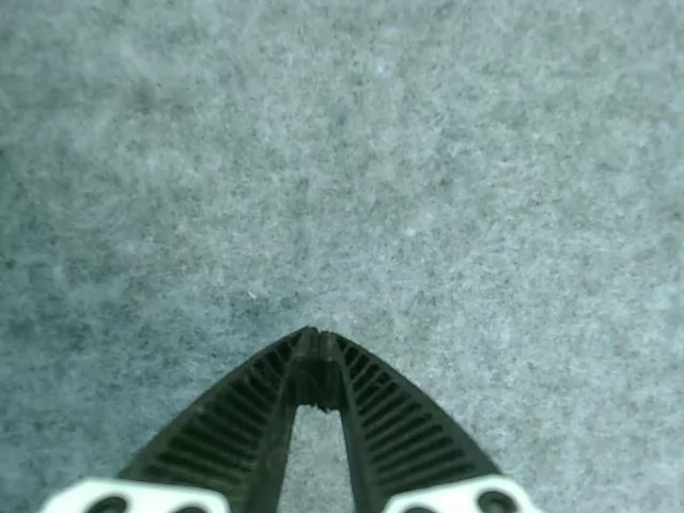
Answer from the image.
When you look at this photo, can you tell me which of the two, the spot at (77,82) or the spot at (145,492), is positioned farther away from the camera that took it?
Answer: The spot at (77,82).
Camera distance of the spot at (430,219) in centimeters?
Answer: About 14.3 centimetres.
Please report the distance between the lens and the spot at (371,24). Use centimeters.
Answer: About 14.6 centimetres.
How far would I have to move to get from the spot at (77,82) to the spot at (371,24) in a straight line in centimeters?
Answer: About 8.6 centimetres.
